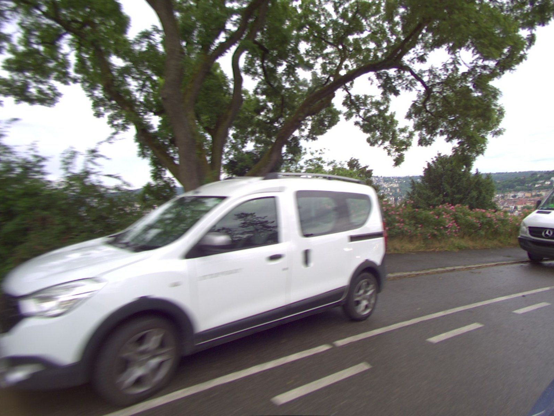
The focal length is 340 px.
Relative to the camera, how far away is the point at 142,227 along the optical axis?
3998mm

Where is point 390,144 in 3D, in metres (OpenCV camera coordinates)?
(5.56, -3.00, 16.53)

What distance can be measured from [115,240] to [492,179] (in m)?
22.6

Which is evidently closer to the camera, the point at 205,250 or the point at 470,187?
the point at 205,250

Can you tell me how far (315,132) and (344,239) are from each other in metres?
13.2

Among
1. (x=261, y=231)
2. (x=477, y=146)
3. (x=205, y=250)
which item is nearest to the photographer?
(x=261, y=231)

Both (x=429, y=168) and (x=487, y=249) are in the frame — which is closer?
(x=487, y=249)

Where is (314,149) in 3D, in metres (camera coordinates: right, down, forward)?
(3.25, -4.82, 29.29)

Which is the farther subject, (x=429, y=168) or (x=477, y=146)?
(x=429, y=168)

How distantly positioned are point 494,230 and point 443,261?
5128 millimetres

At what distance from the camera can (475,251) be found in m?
10.1

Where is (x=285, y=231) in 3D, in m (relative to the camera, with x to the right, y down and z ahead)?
(0.09, 0.23, 3.61)

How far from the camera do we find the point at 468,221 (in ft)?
37.8

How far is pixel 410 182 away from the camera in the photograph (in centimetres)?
2311

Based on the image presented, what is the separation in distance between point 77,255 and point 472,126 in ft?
40.4

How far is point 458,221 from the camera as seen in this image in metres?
11.9

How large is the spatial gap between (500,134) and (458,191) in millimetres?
8587

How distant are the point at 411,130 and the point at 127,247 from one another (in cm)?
1435

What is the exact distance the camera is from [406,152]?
1580 centimetres

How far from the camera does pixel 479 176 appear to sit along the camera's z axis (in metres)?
20.9

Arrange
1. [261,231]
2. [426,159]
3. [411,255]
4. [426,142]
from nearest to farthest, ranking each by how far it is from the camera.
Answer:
[261,231], [411,255], [426,142], [426,159]

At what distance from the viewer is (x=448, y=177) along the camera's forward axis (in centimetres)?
2074

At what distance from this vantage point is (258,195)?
139 inches
